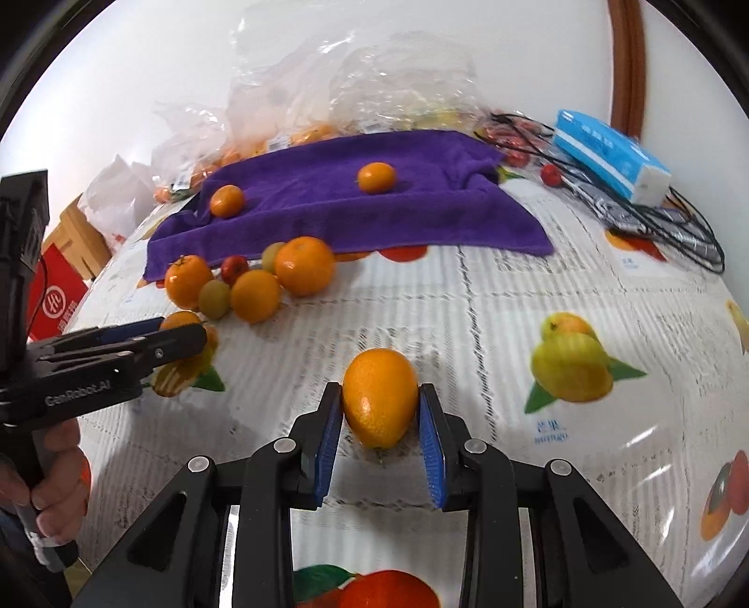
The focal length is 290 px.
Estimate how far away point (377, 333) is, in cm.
16.3
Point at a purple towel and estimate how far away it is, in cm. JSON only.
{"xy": [445, 199], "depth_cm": 18.3}
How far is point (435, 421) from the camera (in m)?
0.090
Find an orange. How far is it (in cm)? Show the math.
Position in the image: (380, 385)
Endpoints: (343, 398), (418, 398)
Size in pixels = 418 − 343 = 75 px
Actual size ≈ 2.9 cm
Depth = focal length × actual size / size in pixels = 290 × 2.9 / 75 = 11.2 cm
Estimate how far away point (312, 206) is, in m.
0.196
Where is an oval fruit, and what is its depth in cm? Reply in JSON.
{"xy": [186, 277], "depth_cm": 17.9}
